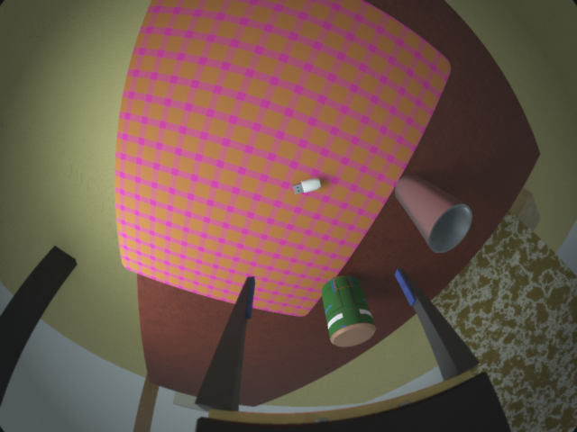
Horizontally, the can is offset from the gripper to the right.
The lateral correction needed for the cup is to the right.
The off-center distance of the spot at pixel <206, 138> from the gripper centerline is 12.3 centimeters left.
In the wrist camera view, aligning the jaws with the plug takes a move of 0.1 centimeters left and 0.6 centimeters up.
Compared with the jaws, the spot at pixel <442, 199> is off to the right.
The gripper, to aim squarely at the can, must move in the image down.
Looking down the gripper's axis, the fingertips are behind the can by 9.4 centimeters.
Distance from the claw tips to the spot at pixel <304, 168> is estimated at 16.6 centimeters.
